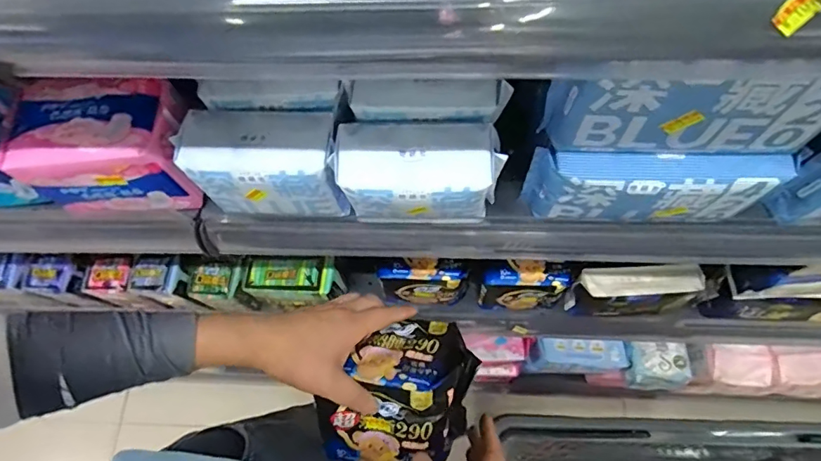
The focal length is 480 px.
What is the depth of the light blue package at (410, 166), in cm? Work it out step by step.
Edge pixels: (334, 158), (506, 159)
Actual span ~ 13.2 cm
Span in pixels = sqrt((506 - 334)**2 + (159 - 158)**2) = 172 px
Depth = focal length * actual span / span in pixels = 480 * 13.2 / 172 = 36.8 cm
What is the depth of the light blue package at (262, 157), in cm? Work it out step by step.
Edge pixels: (174, 162), (330, 165)
Actual span ~ 12.4 cm
Span in pixels = sqrt((330 - 174)**2 + (165 - 162)**2) = 156 px
Depth = focal length * actual span / span in pixels = 480 * 12.4 / 156 = 38.2 cm
